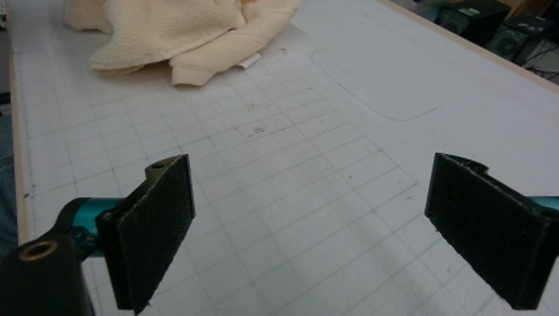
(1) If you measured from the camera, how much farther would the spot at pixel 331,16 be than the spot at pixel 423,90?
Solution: 11.6 centimeters
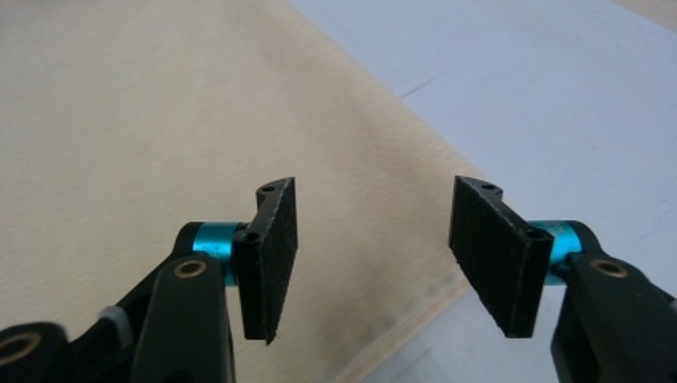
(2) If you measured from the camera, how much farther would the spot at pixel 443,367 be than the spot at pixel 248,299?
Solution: 6.1 centimeters
